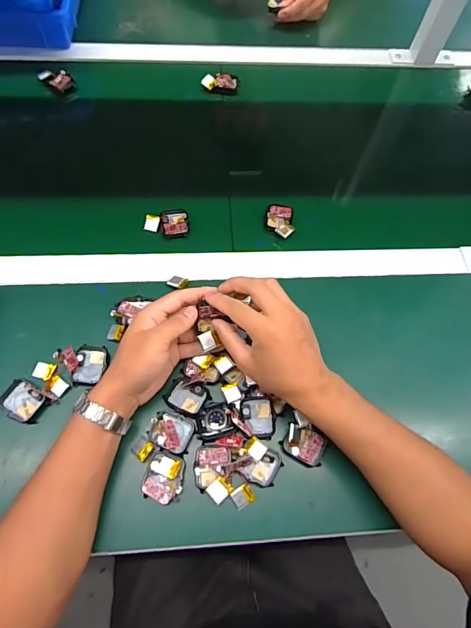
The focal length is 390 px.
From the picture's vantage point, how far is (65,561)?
13.23 inches

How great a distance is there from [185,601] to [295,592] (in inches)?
5.57

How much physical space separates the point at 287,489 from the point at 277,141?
2.848ft

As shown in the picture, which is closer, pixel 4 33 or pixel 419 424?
pixel 419 424

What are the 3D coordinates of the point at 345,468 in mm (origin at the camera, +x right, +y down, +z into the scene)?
(117, 164, 418)

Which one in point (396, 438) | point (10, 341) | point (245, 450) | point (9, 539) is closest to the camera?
point (9, 539)

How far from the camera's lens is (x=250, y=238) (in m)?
0.55

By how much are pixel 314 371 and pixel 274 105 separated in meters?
0.82

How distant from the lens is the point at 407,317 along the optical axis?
50.3 cm

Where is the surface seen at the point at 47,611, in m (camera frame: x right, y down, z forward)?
(-0.154, 0.245, 0.323)

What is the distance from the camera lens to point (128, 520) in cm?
38.6

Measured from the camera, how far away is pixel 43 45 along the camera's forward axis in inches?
25.70

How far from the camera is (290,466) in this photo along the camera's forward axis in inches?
16.45

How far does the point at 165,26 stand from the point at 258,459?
2.508 feet

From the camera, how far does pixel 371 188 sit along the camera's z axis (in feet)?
2.96

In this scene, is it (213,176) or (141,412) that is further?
(213,176)

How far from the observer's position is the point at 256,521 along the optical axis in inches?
15.58

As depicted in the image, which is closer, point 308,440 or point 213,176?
point 308,440

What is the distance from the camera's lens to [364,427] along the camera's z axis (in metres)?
0.37

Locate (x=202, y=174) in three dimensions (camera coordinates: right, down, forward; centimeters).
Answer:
(-9.3, -39.2, 110.1)

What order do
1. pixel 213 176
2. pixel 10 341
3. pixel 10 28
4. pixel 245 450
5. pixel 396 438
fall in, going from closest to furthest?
pixel 396 438 → pixel 245 450 → pixel 10 341 → pixel 10 28 → pixel 213 176

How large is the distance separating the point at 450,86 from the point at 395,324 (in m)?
0.48

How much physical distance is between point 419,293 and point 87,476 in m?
0.44
